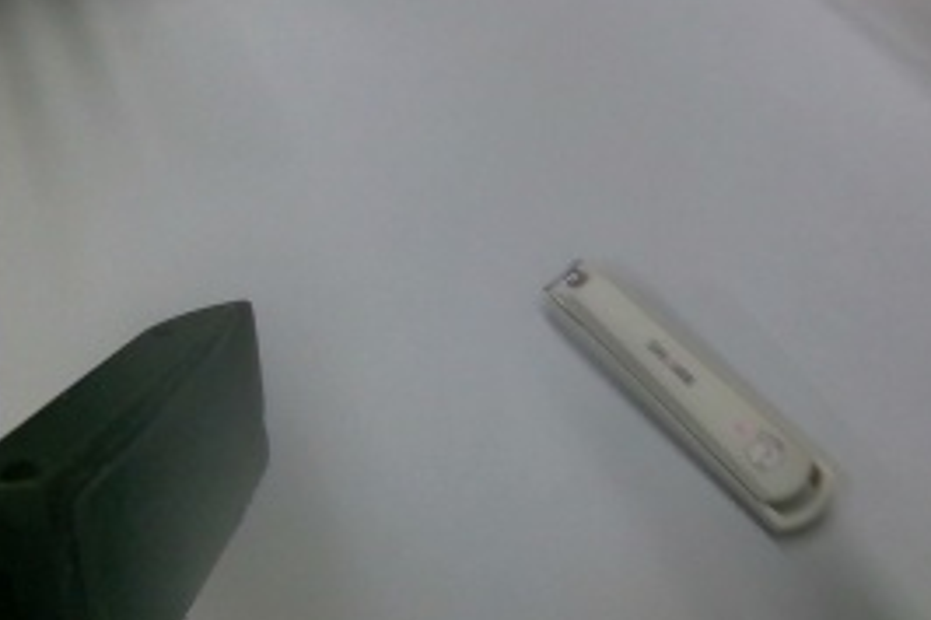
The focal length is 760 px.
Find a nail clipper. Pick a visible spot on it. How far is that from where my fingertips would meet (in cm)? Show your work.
Where the fingertips would meet: pixel (605, 323), depth ≈ 11.2 cm
Nail clipper: pixel (687, 394), depth ≈ 15.2 cm
Forward = object depth − fingertip depth = 15.2 − 11.2 = 4.0 cm
Right of the fingertips ≈ 2.0 cm
Down from the fingertips ≈ 1.7 cm
Total distance = √(forward² + right² + down²) = √(4.0² + 2.0² + 1.7²) = 4.8 cm
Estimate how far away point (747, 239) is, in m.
0.179
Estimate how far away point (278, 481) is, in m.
0.170
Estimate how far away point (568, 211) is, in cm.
19.2
